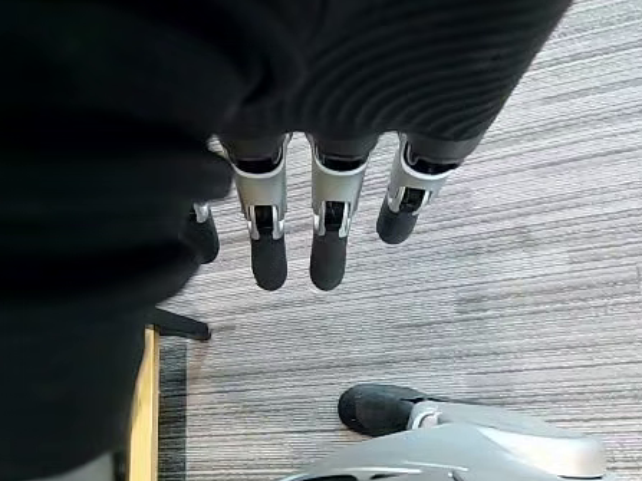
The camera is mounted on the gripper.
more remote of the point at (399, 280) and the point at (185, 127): the point at (399, 280)
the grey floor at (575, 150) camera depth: 0.55 m
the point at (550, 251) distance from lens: 0.52 m
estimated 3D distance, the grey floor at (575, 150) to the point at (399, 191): 0.51 m
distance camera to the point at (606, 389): 0.46 m
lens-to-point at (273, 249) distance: 0.16 m
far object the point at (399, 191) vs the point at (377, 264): the point at (377, 264)
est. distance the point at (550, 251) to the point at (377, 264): 0.21 m
